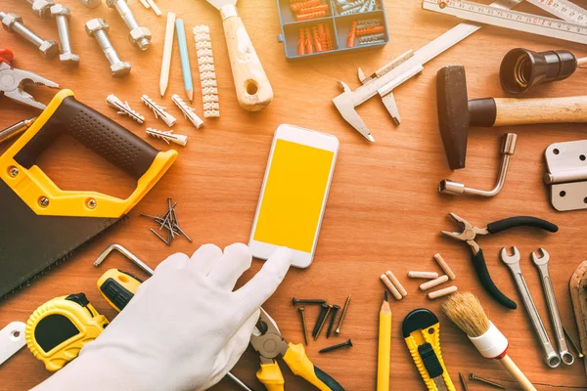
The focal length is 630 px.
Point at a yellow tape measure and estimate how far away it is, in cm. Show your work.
Position in the image: (63, 329)
Opposite edges: (32, 353), (93, 307)
Span in pixels = sqrt((93 - 32)^2 + (353 - 307)^2) = 76 px
Actual span: about 7.1 cm
Distance = focal length * actual span / span in pixels = 630 * 7.1 / 76 = 58.9 cm
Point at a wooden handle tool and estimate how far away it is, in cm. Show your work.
Position in the image: (245, 64)
Opposite edges: (226, 4), (259, 109)
Span in pixels = sqrt((259 - 226)^2 + (109 - 4)^2) = 110 px
Actual span: about 11.0 cm
Distance = focal length * actual span / span in pixels = 630 * 11.0 / 110 = 63.0 cm
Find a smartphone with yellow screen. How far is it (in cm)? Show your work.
Position in the image: (293, 194)
Opposite edges: (268, 257), (309, 130)
Span in pixels = sqrt((309 - 268)^2 + (257 - 130)^2) = 133 px
Actual span: about 13.5 cm
Distance = focal length * actual span / span in pixels = 630 * 13.5 / 133 = 63.9 cm
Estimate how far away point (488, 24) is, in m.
0.658
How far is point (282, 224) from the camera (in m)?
0.632
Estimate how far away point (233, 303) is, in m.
0.580
